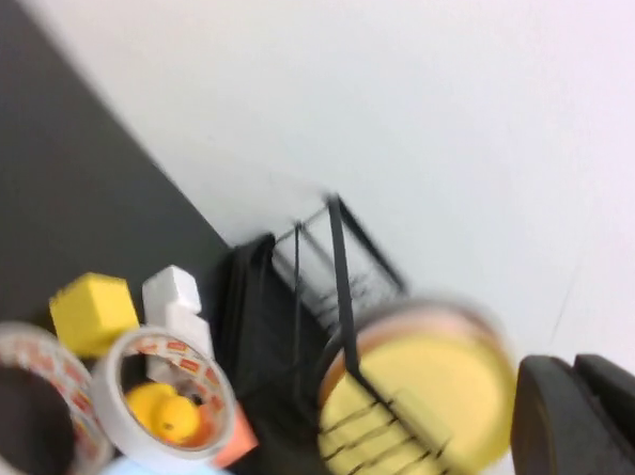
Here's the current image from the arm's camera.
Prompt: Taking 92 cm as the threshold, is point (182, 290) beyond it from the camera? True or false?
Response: false

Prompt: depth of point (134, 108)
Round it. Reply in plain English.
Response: That's 65 cm.

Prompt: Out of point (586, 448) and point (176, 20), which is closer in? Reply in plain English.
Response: Point (586, 448) is closer.

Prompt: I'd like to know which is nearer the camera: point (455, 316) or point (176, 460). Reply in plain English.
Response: Point (176, 460), I think.

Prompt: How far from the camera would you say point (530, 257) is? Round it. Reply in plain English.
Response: It's 74 cm away.

